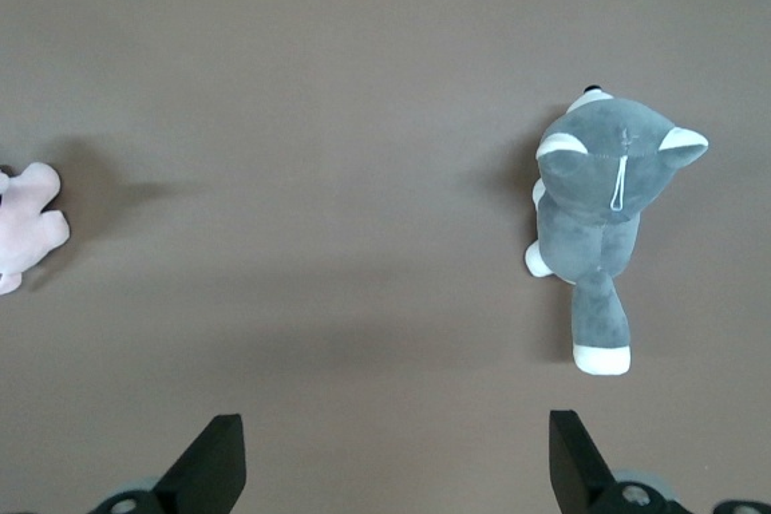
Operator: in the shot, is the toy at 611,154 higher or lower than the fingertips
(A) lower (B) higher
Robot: (B)
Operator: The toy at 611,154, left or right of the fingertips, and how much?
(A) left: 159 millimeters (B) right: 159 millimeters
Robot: (B)
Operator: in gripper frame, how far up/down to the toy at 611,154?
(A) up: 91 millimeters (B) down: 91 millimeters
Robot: (A)
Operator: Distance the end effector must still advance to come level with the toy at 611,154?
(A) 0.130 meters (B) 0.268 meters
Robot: (B)
